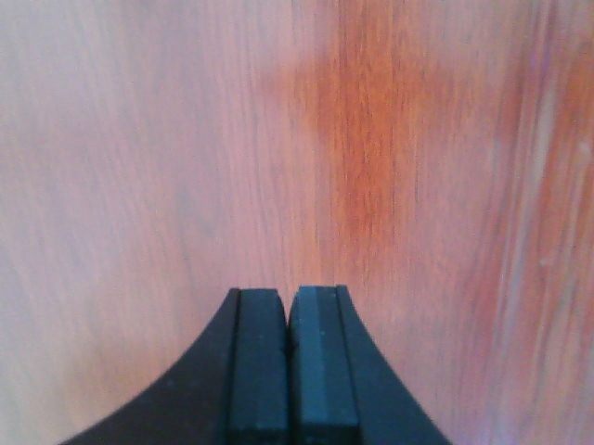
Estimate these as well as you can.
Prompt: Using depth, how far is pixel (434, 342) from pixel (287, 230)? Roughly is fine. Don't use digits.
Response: twelve centimetres

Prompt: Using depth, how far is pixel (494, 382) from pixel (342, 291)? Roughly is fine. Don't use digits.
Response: twenty-four centimetres

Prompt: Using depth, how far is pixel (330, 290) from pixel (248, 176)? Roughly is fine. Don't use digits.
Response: fifteen centimetres

